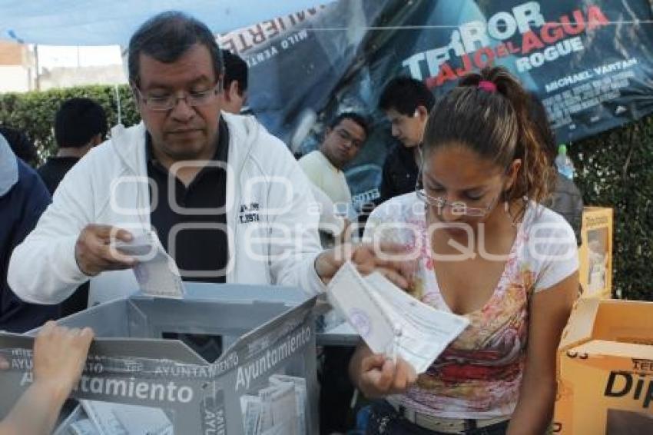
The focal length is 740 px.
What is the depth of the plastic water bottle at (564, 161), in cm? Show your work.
Edge pixels: (562, 143), (572, 179)
True span ≈ 23.7 cm
Span in pixels = √((572 - 562)² + (179 - 143)²) = 37 px
Distance = focal length · true span / span in pixels = 740 · 23.7 / 37 = 474.0 cm
